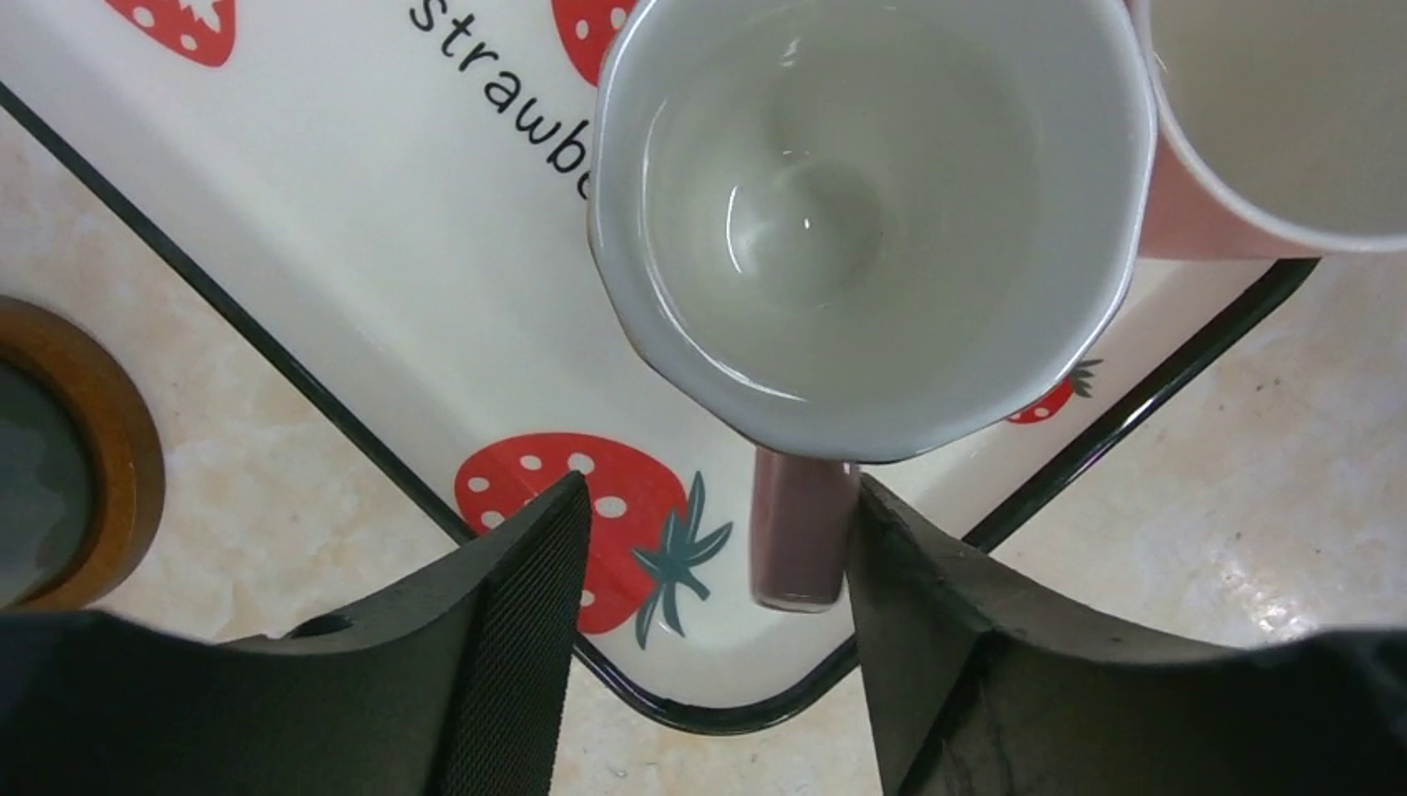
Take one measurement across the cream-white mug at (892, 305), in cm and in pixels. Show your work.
True span ≈ 7.4 cm
Endpoints: (614, 305), (1115, 305)
Apparent span = 1115 − 614 = 501 px
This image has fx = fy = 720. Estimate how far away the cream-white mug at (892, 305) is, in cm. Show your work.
Depth = focal length × true span ÷ apparent span = 720 × 7.4 ÷ 501 = 10.6 cm
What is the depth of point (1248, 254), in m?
0.13
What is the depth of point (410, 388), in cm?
22.2
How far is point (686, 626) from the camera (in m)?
0.23
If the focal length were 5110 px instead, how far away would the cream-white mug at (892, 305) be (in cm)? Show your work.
Depth = focal length × true span ÷ apparent span = 5110 × 7.4 ÷ 501 = 75.5 cm
